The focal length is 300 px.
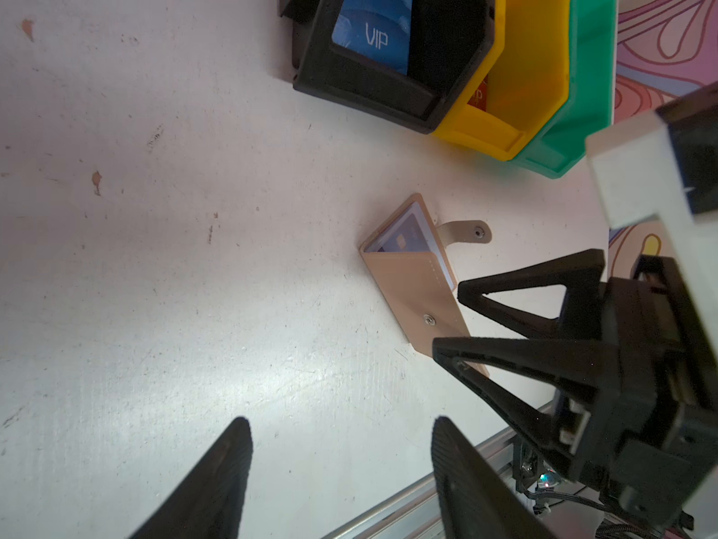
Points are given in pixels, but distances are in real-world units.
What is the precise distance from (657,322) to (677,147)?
70mm

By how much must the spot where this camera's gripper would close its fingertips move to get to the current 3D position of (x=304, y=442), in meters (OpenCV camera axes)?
(-0.034, 0.068, 0.124)

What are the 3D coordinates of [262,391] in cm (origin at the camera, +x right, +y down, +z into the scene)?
(-6.5, 7.6, 19.7)

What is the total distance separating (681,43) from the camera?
1.916 feet

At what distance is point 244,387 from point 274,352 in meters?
0.027

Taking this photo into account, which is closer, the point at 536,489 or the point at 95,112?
the point at 95,112

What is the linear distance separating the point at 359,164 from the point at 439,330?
134 millimetres

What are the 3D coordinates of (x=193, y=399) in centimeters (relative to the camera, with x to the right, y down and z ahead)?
(-9.8, 7.1, 17.1)

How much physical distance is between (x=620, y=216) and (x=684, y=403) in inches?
2.47

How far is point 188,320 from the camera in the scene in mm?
167

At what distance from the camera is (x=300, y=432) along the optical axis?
0.217 meters

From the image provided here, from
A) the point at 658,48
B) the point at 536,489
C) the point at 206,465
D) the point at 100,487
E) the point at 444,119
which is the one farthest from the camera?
the point at 658,48

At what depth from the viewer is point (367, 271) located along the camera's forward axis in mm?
246

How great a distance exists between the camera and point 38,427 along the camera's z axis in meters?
0.131

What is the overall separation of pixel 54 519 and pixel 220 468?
5.82 inches

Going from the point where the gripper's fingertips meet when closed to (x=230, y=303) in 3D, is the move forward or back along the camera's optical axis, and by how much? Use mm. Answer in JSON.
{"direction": "forward", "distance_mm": 87}

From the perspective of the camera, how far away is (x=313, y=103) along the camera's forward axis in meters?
0.209

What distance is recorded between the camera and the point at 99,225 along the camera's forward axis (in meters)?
0.141

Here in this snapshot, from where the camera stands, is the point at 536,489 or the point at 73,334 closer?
the point at 73,334

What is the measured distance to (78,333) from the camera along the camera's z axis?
0.452 feet

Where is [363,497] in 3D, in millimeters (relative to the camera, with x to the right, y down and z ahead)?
(2, 179, 257)

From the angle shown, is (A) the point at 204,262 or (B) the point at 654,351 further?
(A) the point at 204,262

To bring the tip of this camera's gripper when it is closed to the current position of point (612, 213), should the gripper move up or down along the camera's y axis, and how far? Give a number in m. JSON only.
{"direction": "up", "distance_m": 0.069}

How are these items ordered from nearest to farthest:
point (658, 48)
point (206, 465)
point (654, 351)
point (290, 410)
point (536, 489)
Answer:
point (206, 465)
point (654, 351)
point (290, 410)
point (536, 489)
point (658, 48)

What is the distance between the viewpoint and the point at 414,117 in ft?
0.733

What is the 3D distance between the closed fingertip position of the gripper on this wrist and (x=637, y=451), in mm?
119
